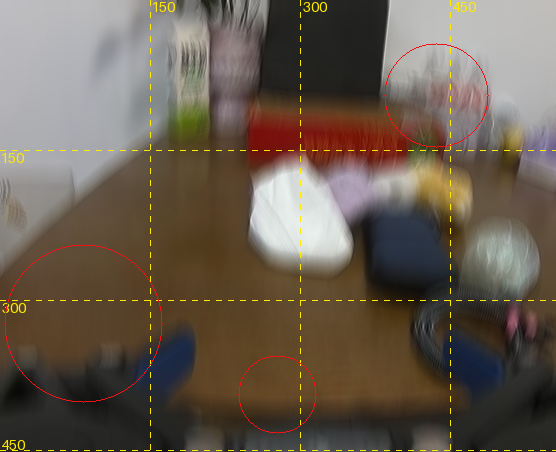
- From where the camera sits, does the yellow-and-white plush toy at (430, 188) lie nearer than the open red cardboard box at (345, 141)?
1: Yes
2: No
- 1: Yes
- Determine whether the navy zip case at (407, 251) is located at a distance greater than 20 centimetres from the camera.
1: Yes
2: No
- 1: Yes
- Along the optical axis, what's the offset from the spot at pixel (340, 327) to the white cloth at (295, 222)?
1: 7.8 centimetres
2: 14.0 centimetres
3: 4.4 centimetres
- 1: 7.8 centimetres
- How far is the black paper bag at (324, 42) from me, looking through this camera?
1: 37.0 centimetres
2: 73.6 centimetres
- 2: 73.6 centimetres
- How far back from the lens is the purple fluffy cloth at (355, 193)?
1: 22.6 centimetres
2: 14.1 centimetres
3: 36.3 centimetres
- 3: 36.3 centimetres
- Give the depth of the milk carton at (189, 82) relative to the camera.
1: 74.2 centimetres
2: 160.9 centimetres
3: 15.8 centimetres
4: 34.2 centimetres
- 1: 74.2 centimetres
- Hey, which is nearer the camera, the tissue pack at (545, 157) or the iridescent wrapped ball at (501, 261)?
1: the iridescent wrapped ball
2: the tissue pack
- 1: the iridescent wrapped ball
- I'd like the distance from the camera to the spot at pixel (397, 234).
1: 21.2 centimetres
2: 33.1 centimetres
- 2: 33.1 centimetres
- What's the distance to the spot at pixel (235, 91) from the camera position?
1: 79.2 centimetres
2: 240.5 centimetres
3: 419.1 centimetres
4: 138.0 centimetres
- 1: 79.2 centimetres
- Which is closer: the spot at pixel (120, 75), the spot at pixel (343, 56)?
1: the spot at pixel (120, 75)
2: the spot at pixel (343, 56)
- 2: the spot at pixel (343, 56)
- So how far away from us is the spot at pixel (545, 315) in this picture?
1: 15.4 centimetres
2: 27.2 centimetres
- 2: 27.2 centimetres
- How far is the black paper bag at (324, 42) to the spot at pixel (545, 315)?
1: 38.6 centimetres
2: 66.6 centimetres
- 2: 66.6 centimetres
